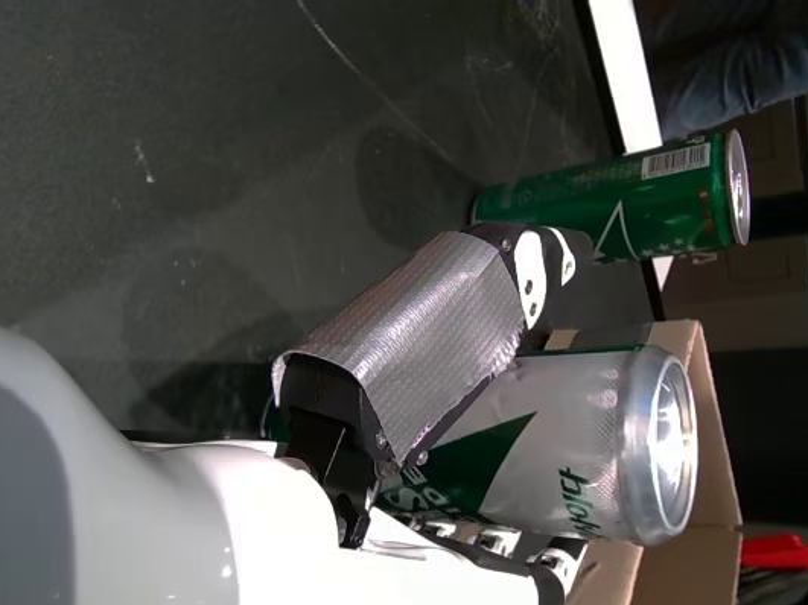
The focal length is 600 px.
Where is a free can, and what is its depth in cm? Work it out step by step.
Pixel: (613, 199)
Opposite edges: (601, 161), (623, 259)
Apparent size = √((623 - 601)² + (259 - 161)²) = 100 px
Real size ≈ 4.6 cm
Depth = focal length · real size / apparent size = 600 · 4.6 / 100 = 27.6 cm
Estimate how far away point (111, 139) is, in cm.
15.9
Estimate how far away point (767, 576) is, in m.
1.130
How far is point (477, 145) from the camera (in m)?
0.321
